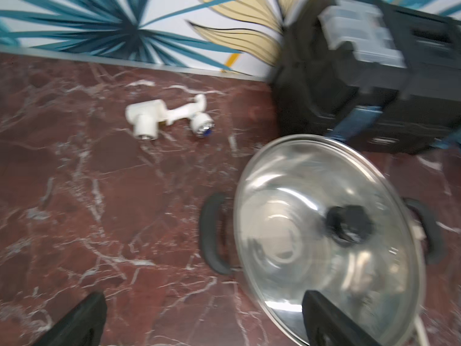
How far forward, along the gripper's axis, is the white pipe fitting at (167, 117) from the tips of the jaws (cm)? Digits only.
32.4
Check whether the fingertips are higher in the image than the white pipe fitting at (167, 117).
no
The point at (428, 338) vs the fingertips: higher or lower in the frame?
lower
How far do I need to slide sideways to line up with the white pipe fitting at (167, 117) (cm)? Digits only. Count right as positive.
-6.6
